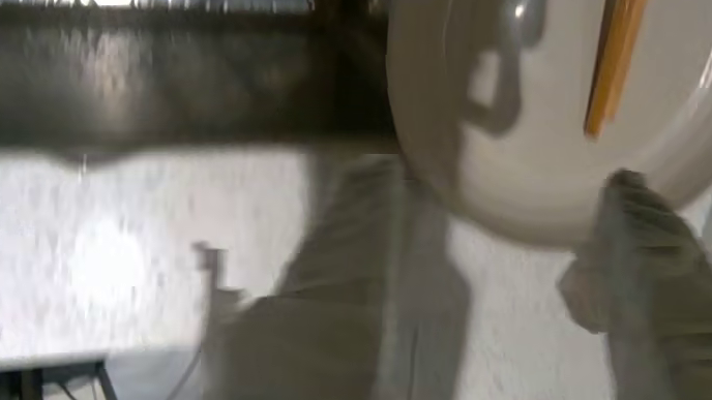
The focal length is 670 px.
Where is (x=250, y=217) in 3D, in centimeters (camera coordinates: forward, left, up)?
(31.1, 4.6, -0.8)

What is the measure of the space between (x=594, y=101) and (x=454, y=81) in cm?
6.9

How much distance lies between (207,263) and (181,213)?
27 millimetres

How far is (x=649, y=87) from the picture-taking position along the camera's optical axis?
309 mm

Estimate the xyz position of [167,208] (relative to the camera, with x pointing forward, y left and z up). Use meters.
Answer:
(0.301, 0.081, -0.004)

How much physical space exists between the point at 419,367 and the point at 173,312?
0.425 feet

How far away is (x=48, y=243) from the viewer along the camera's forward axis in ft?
0.97

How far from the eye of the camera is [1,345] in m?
0.30

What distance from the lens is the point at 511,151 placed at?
31.3 cm

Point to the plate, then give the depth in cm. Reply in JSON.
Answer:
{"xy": [692, 36], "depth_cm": 30.0}

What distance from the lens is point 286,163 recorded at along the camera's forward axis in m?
0.30

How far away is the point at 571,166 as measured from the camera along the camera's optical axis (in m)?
0.32

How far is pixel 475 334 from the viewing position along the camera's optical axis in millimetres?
359

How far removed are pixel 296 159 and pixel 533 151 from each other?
0.367 feet

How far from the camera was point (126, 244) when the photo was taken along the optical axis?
303 millimetres
